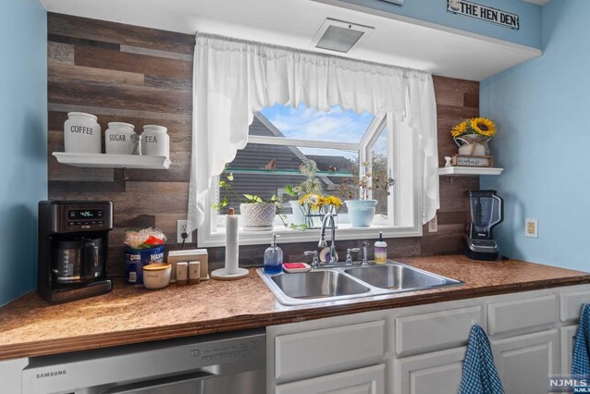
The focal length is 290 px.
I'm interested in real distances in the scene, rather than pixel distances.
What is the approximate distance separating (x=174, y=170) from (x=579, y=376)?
7.68 feet

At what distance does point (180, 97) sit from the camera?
1.57 m

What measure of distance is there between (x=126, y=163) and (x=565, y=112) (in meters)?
2.38

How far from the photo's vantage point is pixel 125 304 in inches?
43.1

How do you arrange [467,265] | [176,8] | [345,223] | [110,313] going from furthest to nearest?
[345,223] → [467,265] → [176,8] → [110,313]

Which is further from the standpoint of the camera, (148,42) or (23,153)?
(148,42)

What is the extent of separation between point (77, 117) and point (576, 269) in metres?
2.68

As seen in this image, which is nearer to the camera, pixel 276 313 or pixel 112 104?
pixel 276 313

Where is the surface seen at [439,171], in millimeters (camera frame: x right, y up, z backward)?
(1012, 177, -1993)

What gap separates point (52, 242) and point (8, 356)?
0.43 metres

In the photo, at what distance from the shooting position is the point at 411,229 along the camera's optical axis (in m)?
1.99

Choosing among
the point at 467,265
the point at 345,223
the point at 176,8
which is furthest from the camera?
the point at 345,223

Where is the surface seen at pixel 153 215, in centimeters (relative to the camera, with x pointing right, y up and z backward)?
(-76, -10, -152)

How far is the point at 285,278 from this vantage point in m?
1.55

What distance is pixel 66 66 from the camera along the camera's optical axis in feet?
4.63

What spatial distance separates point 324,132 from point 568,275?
161cm

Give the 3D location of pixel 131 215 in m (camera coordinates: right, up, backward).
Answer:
(-0.85, -0.09, -1.49)

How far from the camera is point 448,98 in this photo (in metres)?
2.09

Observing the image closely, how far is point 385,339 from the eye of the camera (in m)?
1.18

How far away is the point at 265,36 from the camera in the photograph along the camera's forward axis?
62.5 inches

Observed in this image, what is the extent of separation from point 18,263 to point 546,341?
96.9 inches

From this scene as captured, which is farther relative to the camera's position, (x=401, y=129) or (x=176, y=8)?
(x=401, y=129)

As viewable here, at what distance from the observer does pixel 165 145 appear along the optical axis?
1.39m
